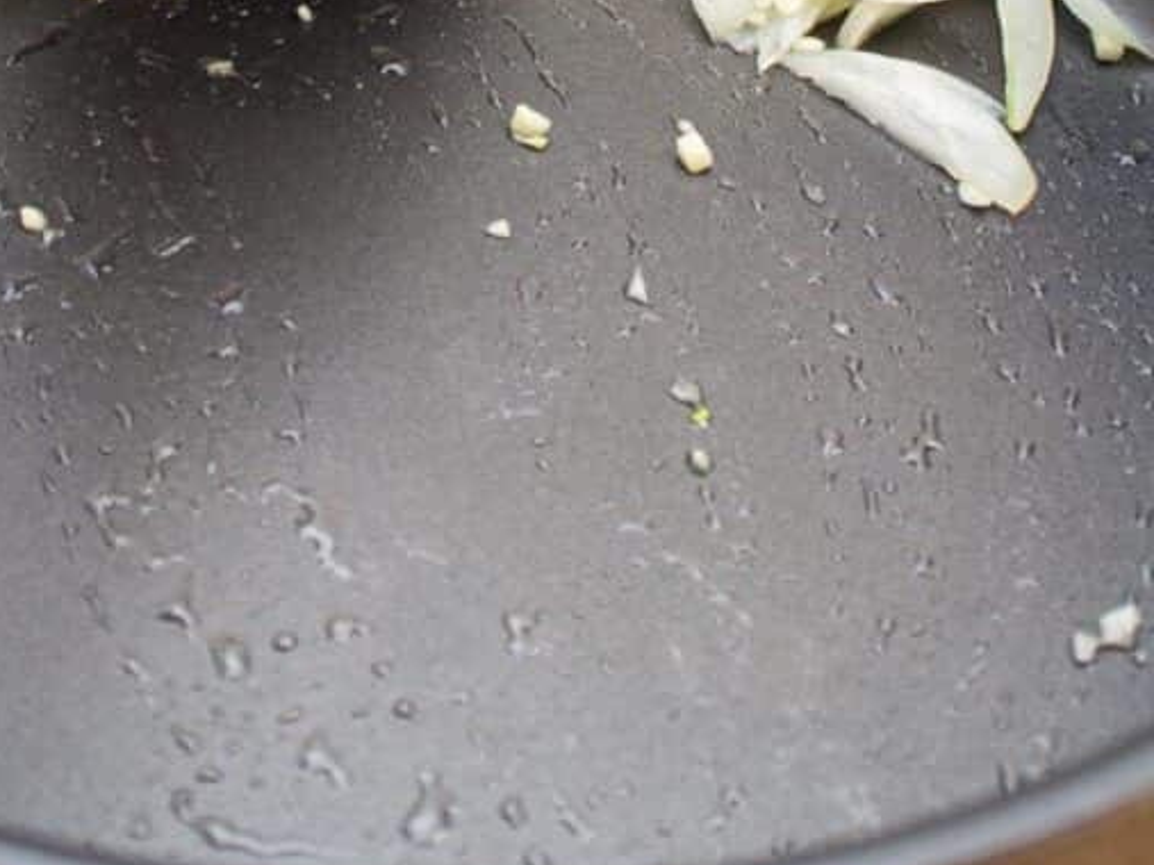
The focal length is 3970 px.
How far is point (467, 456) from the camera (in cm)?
73.9
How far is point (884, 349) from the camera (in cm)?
76.1
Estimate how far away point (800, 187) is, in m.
0.794
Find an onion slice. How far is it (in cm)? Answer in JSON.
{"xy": [929, 119], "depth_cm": 80.3}
